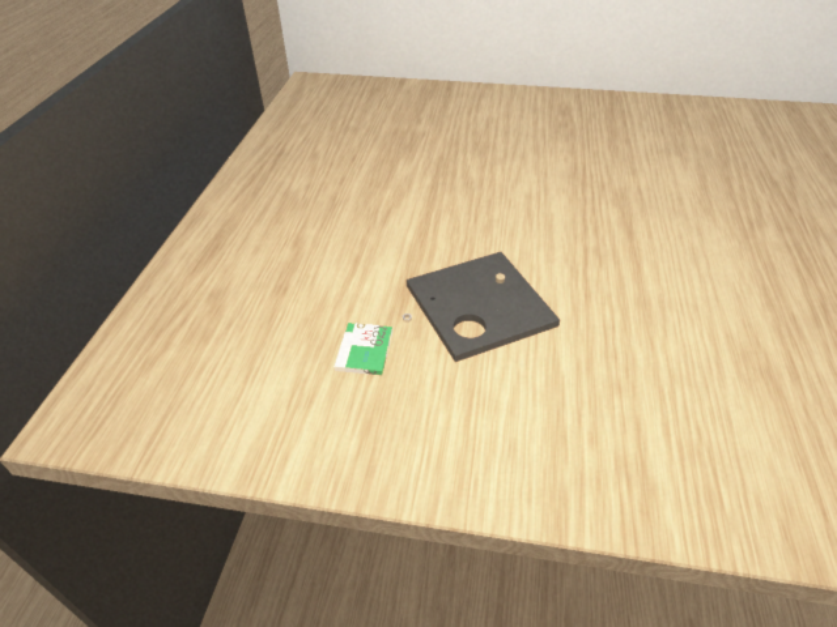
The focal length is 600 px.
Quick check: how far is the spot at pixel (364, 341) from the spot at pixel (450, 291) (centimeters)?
12.2
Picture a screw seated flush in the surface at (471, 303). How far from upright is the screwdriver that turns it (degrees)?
0
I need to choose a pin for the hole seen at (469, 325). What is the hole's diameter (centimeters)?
3.6
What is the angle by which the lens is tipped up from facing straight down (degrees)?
46
